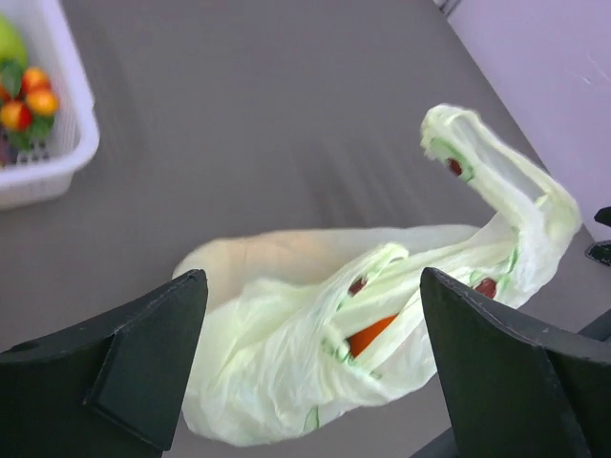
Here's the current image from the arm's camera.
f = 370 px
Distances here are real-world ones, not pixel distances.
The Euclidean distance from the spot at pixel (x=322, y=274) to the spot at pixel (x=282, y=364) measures 96 mm.
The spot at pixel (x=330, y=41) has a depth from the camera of 620 mm.
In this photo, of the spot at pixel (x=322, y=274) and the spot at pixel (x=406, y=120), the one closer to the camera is the spot at pixel (x=322, y=274).
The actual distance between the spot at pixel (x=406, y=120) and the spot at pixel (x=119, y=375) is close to 594 mm.
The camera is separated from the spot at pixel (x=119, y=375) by 84 mm.
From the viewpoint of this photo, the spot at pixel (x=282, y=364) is 256 mm away.
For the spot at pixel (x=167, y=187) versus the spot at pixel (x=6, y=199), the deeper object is the spot at pixel (x=167, y=187).
